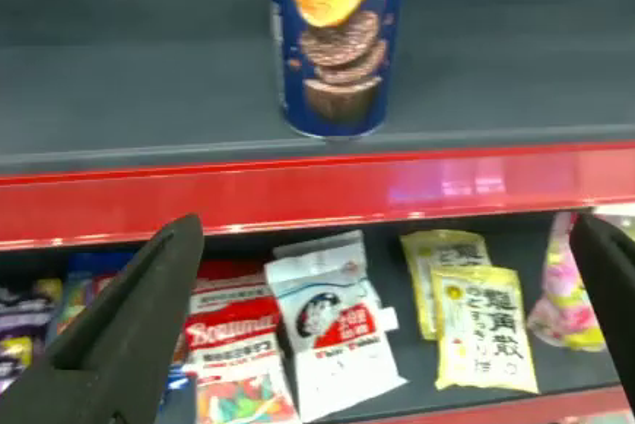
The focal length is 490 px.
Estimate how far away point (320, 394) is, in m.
0.605
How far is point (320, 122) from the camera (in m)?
0.271
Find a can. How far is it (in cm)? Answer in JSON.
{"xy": [335, 19], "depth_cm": 22.9}
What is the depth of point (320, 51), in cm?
24.2
